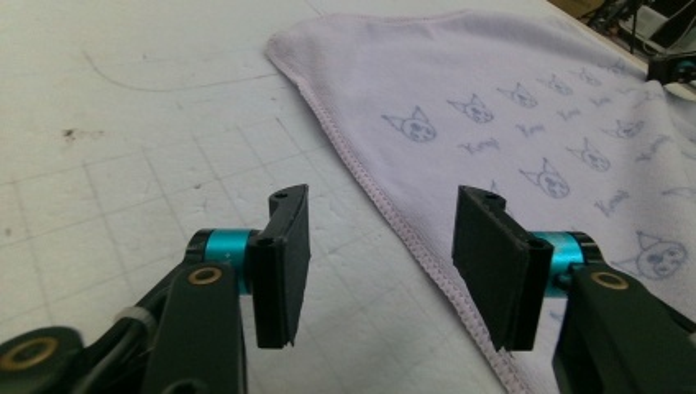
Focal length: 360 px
range to the surface at (35, 278):
10.0 cm
spatial distance the surface at (488, 219) to the surface at (608, 22):
307.7 cm
Euclidean distance the surface at (151, 256) to the surface at (63, 115):
7.4 cm
the surface at (63, 115) or the surface at (476, 87) farther away:
The surface at (476, 87)
the surface at (476, 87) ↔ the surface at (30, 196) distance:
24.1 cm
the surface at (608, 22) vs the surface at (30, 196) depth delta:
224.1 cm
